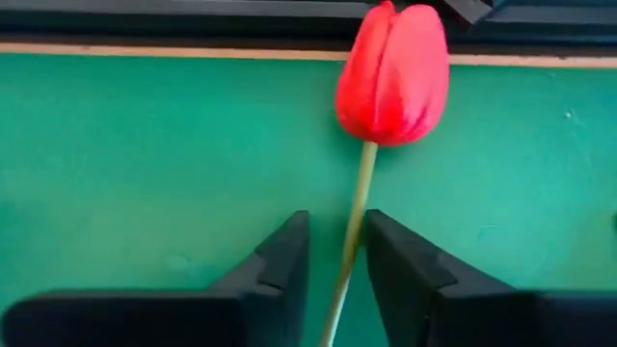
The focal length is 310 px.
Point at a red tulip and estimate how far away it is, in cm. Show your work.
Position in the image: (392, 71)
Opposite edges: (347, 61), (447, 86)
Span in pixels = √((447 - 347)² + (86 - 61)²) = 103 px
Real span ≈ 3.1 cm
Depth = focal length × real span / span in pixels = 310 × 3.1 / 103 = 9.3 cm
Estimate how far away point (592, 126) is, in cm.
11.3
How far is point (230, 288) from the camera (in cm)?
5.7
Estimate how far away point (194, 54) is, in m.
0.124
